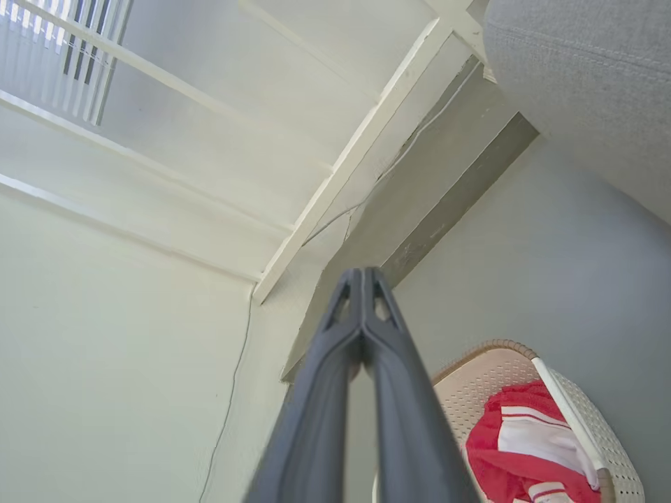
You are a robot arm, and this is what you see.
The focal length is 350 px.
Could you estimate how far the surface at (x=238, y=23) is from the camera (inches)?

~28.5 in.

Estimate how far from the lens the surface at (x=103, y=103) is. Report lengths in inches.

~32.2 in.

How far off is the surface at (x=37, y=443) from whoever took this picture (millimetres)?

~776 mm.

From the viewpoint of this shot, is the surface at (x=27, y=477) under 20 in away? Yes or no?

No.

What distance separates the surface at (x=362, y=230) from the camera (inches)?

~38.0 in.

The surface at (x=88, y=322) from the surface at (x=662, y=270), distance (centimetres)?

~109.0 cm.

